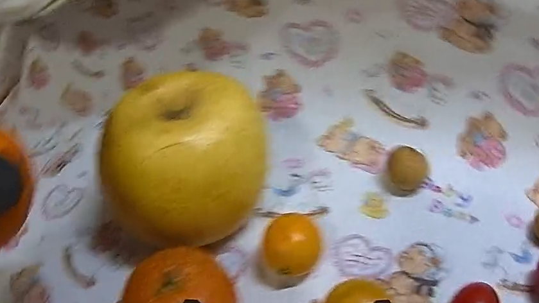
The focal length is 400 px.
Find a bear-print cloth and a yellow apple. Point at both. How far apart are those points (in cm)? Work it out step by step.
Bear-print cloth: pixel (531, 70), depth ~ 17.3 cm
Yellow apple: pixel (182, 158), depth ~ 15.7 cm
Difference across the image ~ 18.2 cm
Depth difference = 17.3 - 15.7 = 1.6 cm
Total distance = sqrt(difference across the image**2 + depth difference**2) = sqrt(18.2**2 + 1.6**2) = 18.3 cm
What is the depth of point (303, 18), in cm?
21.6
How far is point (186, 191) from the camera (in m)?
0.16
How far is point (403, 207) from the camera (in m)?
0.21
